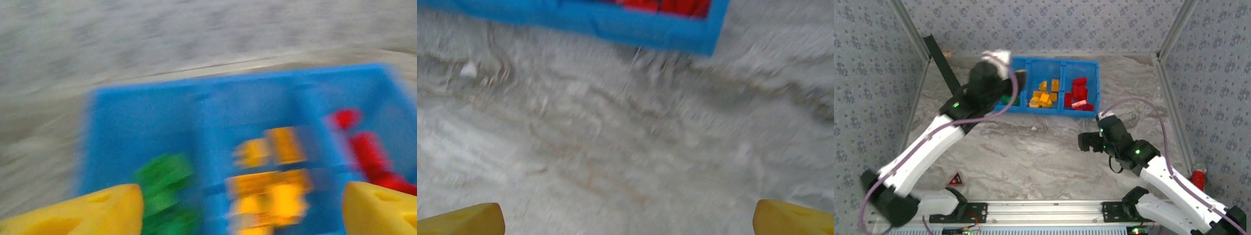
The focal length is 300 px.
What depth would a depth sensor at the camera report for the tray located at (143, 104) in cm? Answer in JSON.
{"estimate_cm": 43.2}
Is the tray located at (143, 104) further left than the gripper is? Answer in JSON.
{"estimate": true}
